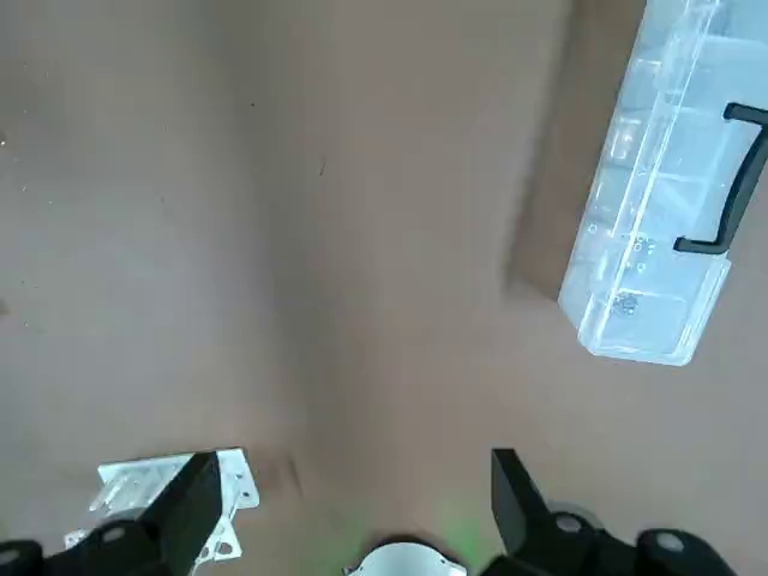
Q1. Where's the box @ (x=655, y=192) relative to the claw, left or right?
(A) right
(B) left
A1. A

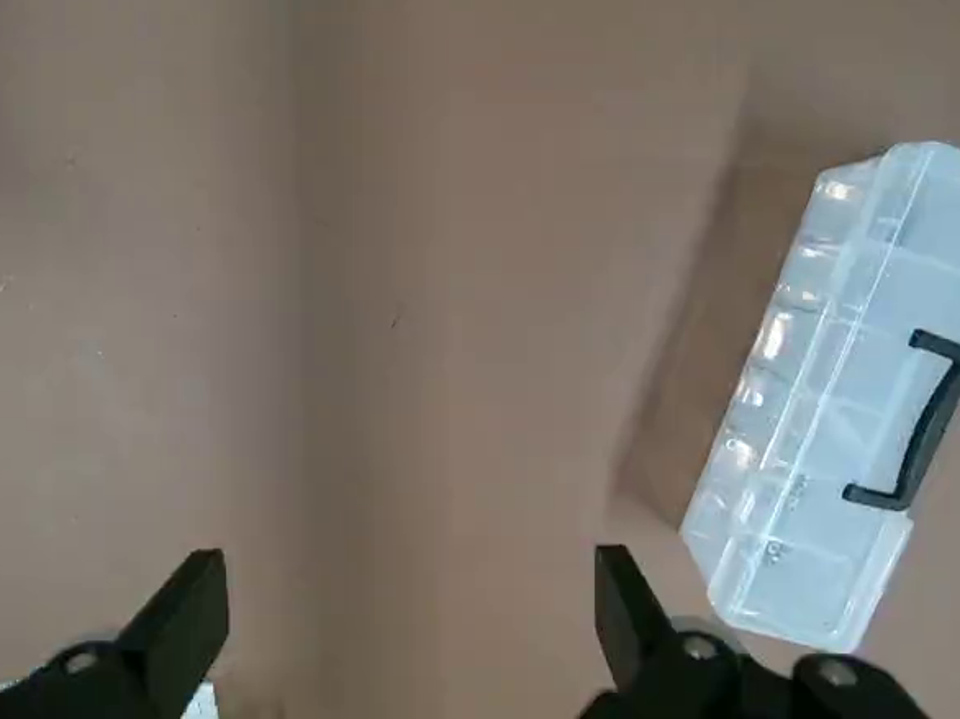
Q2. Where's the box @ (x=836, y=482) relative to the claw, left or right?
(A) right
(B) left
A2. A

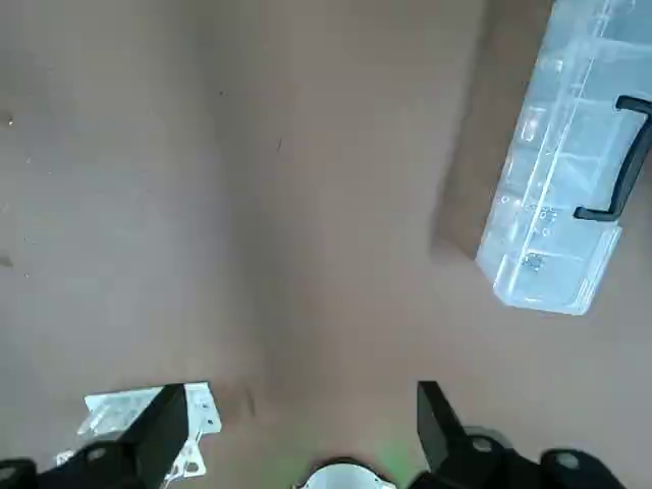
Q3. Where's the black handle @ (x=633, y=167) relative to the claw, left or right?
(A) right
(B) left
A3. A

